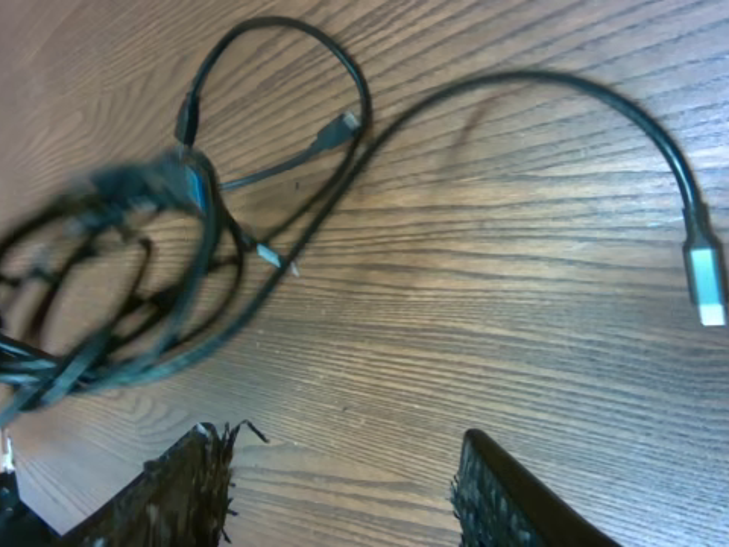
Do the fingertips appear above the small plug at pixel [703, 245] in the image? No.
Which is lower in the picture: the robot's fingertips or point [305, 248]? The robot's fingertips.
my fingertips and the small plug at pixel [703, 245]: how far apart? 155 mm.
